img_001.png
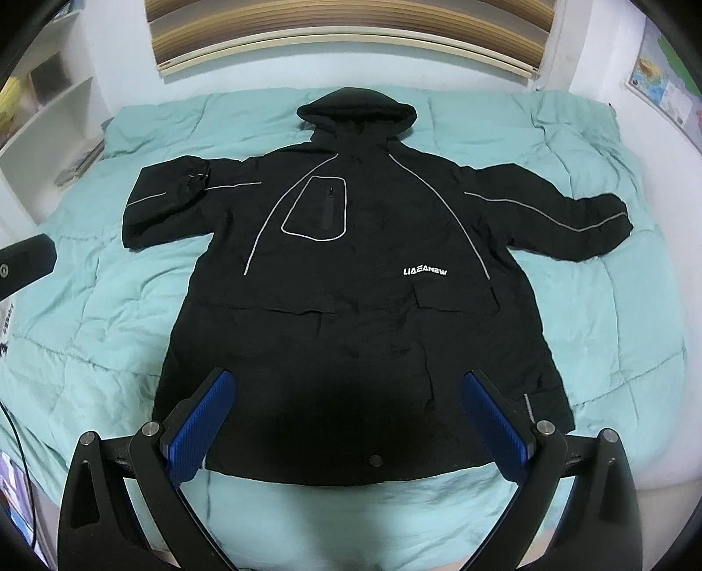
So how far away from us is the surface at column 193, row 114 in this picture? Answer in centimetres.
From the viewpoint of this photo, the surface at column 193, row 114 is 63.0 centimeters away.
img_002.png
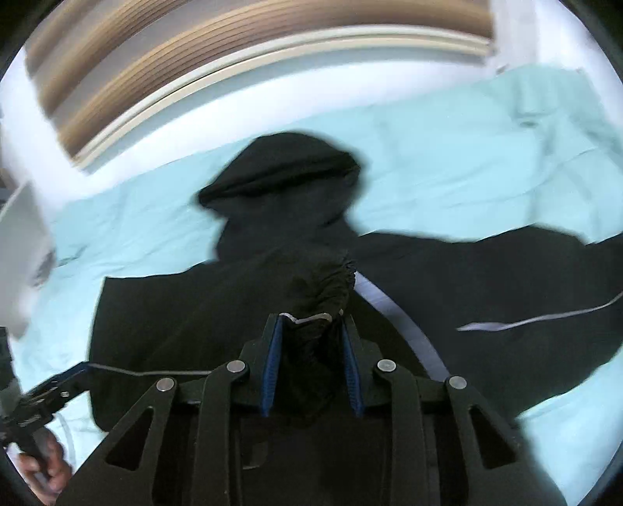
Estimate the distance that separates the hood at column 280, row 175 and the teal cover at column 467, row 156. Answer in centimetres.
Going straight from the hood at column 280, row 175 to the teal cover at column 467, row 156 covers 35.5 centimeters.
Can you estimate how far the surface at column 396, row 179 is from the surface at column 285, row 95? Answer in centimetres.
The direct distance between the surface at column 285, row 95 and the surface at column 396, row 179 works out to 37.9 centimeters.
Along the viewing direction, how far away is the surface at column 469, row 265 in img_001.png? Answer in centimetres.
Measured from the camera, the surface at column 469, row 265 in img_001.png is 40.0 centimeters away.
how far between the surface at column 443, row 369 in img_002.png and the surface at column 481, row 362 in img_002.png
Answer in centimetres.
The straight-line distance between the surface at column 443, row 369 in img_002.png and the surface at column 481, row 362 in img_002.png is 4.6 centimeters.
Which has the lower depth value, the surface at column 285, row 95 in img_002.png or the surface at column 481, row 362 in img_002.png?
Between the surface at column 285, row 95 in img_002.png and the surface at column 481, row 362 in img_002.png, the one that comes first in depth is the surface at column 481, row 362 in img_002.png.
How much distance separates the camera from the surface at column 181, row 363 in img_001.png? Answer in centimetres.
The camera is separated from the surface at column 181, row 363 in img_001.png by 28.3 centimeters.
